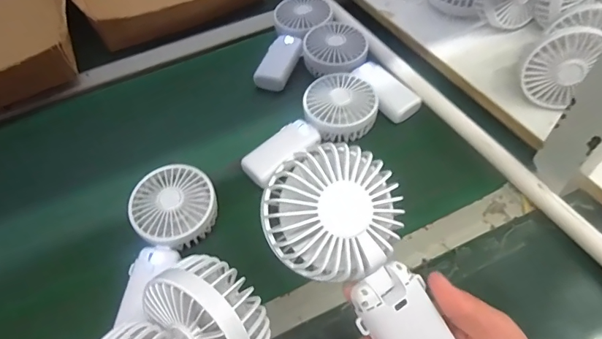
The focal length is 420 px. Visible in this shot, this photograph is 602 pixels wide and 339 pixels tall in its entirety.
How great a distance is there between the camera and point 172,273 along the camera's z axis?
0.867ft

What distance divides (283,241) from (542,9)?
1.632 ft

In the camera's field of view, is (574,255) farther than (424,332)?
Yes

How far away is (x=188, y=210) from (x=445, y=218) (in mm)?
262

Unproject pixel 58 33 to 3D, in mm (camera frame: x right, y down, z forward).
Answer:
(-337, -189, 553)

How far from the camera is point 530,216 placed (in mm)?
441

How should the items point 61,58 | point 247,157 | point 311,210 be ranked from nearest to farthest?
point 311,210 → point 247,157 → point 61,58

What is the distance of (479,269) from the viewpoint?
407 mm

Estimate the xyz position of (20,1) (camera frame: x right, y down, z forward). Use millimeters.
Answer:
(-503, -301, 705)

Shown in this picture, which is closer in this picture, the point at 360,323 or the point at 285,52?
the point at 360,323

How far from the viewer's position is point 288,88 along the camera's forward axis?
0.575 m

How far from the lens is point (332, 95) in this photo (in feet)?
1.670

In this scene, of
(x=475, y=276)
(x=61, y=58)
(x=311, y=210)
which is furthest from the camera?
(x=61, y=58)

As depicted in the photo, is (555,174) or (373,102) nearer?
(555,174)

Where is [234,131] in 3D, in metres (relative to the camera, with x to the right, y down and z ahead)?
(-0.088, -0.051, 0.550)

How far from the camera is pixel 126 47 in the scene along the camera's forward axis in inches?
24.59

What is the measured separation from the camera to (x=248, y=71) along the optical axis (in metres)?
0.635

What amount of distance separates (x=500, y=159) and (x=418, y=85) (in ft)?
0.438

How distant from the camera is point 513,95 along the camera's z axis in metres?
0.523

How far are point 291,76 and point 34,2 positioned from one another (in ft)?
1.594

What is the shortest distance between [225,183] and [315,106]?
141mm

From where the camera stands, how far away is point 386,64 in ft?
1.877

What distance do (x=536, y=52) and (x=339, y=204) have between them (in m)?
0.342
